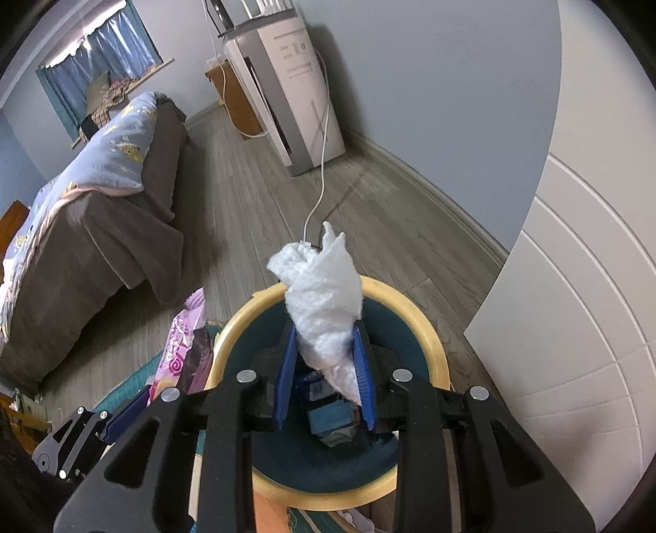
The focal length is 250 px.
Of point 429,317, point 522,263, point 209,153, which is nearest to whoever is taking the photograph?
point 522,263

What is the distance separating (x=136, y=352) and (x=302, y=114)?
0.986 m

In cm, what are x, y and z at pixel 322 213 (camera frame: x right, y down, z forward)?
(-0.6, -16.5, 74.4)

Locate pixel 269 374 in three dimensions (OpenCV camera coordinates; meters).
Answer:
(-0.019, 0.037, 0.081)

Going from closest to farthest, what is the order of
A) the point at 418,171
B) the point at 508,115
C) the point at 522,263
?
the point at 522,263
the point at 508,115
the point at 418,171

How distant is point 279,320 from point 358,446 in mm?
274

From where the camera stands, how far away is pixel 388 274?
0.571 meters

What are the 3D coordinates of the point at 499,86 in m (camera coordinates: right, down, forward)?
(0.258, -0.268, 0.227)

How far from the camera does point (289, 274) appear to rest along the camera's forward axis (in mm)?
117

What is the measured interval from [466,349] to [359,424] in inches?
9.95

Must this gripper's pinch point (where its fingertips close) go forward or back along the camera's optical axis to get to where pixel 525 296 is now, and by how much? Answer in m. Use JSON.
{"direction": "forward", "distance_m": 0.082}

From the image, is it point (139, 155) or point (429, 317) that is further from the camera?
point (139, 155)

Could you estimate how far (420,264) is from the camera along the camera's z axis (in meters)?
0.559

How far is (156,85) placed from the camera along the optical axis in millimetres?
1765

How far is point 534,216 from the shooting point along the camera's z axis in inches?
6.29

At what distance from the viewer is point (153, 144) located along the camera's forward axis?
2.910ft

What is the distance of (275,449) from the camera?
0.269 m

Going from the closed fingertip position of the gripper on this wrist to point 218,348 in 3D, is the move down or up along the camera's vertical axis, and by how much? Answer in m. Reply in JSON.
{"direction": "down", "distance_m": 0.057}

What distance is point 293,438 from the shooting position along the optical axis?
333mm

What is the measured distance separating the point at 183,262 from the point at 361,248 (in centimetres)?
63.9

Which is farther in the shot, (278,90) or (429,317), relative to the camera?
(278,90)

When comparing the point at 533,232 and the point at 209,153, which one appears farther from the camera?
the point at 209,153

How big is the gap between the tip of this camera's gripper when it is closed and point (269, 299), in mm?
177

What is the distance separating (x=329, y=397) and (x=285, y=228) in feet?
1.655

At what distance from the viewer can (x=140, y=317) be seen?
737 millimetres

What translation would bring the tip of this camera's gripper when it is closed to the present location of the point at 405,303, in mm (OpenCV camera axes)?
(81, -1, 114)

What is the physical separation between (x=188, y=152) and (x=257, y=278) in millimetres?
1509
